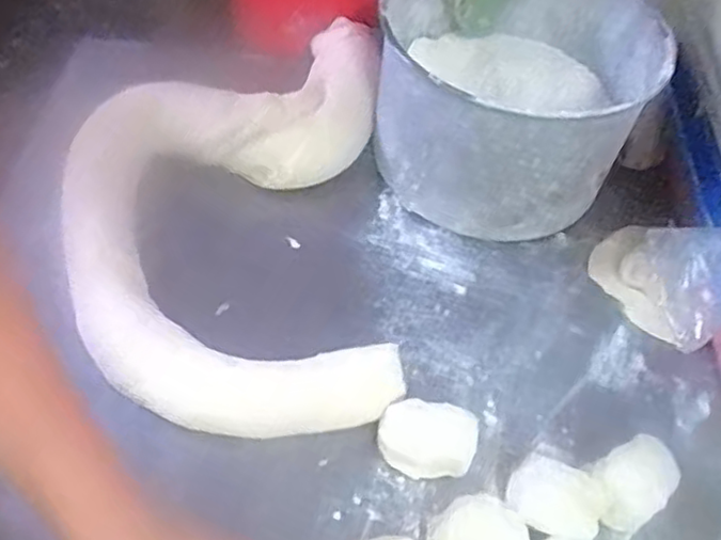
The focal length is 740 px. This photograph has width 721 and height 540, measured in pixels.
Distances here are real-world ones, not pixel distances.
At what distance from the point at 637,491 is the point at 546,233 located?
0.21 metres

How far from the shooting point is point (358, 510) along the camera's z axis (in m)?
0.46

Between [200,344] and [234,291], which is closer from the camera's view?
[200,344]

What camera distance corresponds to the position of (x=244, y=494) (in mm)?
459

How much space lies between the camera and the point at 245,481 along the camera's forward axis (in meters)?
0.46

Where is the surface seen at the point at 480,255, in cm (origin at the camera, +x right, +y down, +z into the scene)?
(9.4, -1.2, 58.1)

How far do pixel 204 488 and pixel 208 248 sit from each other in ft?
0.61

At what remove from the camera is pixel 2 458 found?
0.33m

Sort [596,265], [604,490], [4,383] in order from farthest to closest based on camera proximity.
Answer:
[596,265], [604,490], [4,383]

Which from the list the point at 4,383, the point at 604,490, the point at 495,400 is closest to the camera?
the point at 4,383

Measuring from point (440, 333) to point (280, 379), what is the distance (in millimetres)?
128

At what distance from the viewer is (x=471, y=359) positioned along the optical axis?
532mm

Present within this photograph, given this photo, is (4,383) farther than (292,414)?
No

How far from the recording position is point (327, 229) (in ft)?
1.93

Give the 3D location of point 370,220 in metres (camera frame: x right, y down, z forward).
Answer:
(0.008, -0.040, 0.597)

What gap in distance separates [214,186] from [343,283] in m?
0.13

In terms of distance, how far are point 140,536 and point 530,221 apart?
1.184 feet

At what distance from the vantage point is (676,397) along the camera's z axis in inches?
20.57

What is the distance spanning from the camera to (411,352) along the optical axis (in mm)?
528

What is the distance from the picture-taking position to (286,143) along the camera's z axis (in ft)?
1.90

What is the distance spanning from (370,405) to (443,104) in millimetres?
208

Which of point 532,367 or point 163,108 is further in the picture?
point 163,108

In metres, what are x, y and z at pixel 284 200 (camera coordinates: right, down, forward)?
(-0.062, -0.057, 0.601)
